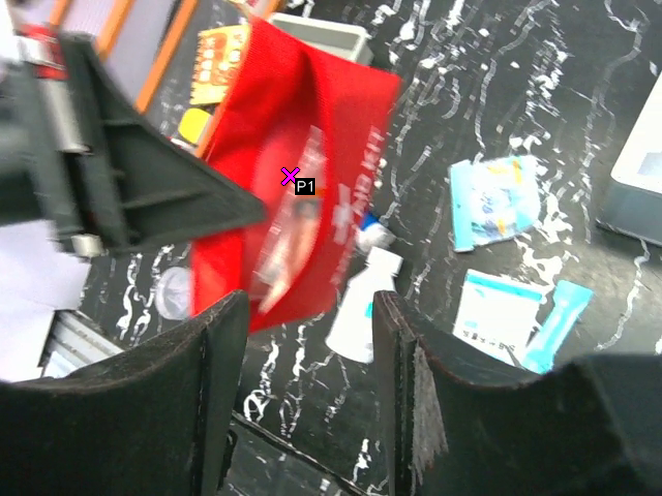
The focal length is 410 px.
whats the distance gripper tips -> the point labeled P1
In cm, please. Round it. about 11 cm
